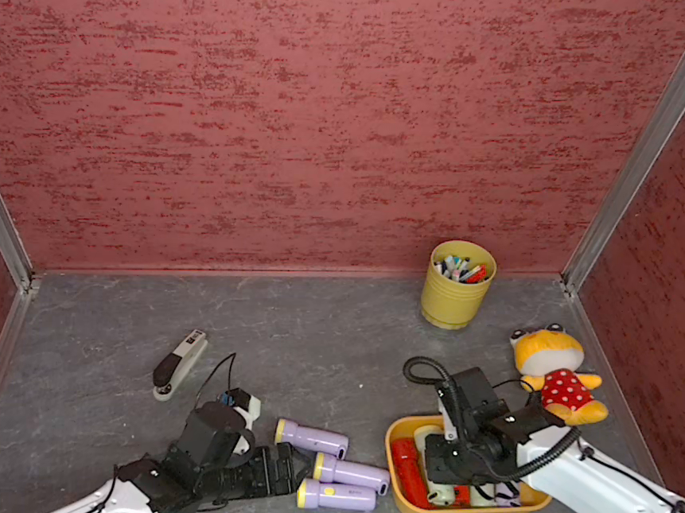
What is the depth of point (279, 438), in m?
0.949
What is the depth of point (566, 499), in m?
0.566
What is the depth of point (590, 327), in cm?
122.1
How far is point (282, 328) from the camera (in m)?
1.143
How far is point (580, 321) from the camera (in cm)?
123.5
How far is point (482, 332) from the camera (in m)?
1.140
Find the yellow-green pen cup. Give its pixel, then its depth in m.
(458, 277), 1.056 m
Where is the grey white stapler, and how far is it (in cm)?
(191, 349), 105.9 cm
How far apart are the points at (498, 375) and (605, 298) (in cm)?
30.5
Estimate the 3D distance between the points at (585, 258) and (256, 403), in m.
0.827
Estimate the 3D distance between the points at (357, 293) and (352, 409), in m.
0.282
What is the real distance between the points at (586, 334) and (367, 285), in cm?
46.7
